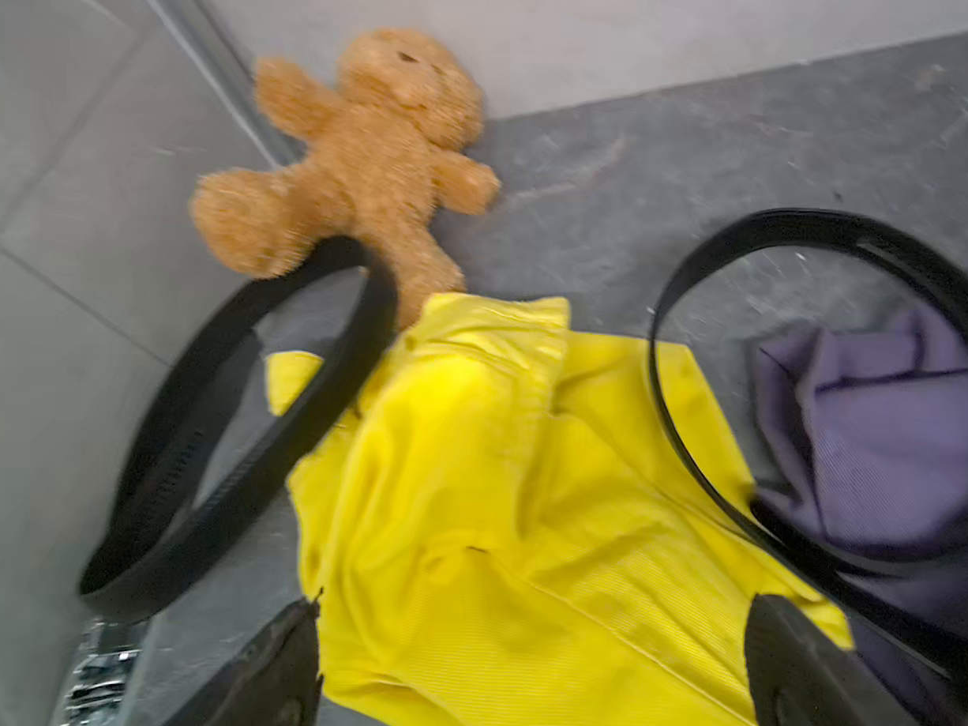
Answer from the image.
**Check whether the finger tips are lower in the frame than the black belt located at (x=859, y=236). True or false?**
True.

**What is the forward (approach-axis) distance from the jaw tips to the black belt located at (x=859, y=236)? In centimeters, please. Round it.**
Approx. 32 cm.

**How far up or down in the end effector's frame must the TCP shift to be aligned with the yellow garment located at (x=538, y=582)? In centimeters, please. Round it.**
Move the gripper 13 cm down.

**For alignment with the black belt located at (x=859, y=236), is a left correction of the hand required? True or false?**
False

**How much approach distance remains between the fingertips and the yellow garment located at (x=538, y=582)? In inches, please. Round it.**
5 in ahead.

